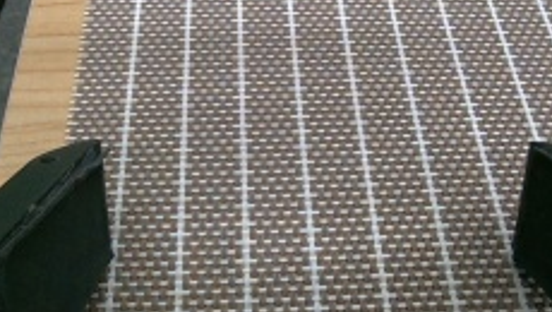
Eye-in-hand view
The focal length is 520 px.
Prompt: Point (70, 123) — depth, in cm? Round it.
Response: 12

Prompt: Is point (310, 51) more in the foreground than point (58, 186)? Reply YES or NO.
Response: NO

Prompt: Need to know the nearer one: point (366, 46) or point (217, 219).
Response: point (217, 219)

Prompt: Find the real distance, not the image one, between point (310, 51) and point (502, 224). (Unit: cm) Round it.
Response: 6

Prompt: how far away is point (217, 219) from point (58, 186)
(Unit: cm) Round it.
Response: 4

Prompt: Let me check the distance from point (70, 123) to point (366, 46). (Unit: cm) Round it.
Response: 7

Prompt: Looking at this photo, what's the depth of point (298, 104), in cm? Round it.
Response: 12

